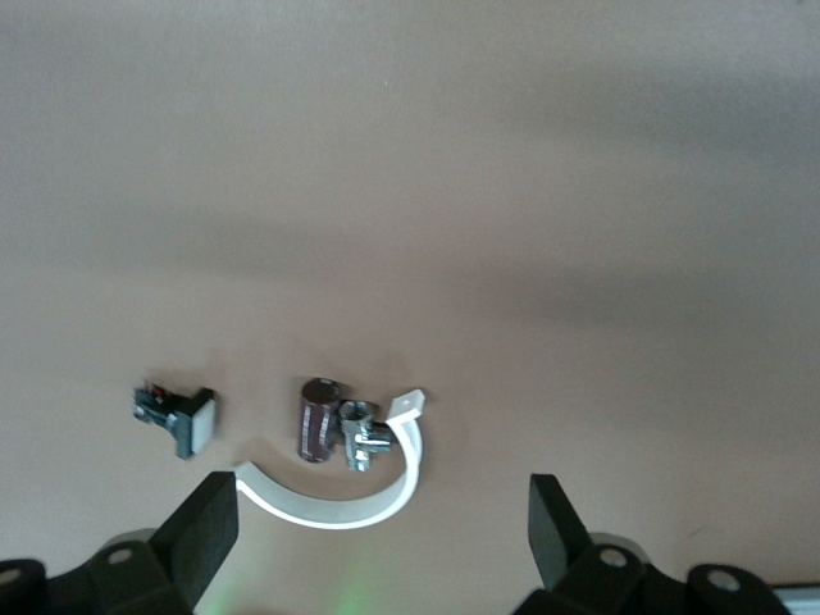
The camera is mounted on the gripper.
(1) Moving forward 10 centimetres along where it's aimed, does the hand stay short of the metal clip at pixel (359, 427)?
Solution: yes
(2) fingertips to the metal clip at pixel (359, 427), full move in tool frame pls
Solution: 3.1 centimetres to the left, 4.1 centimetres down, 20.3 centimetres forward
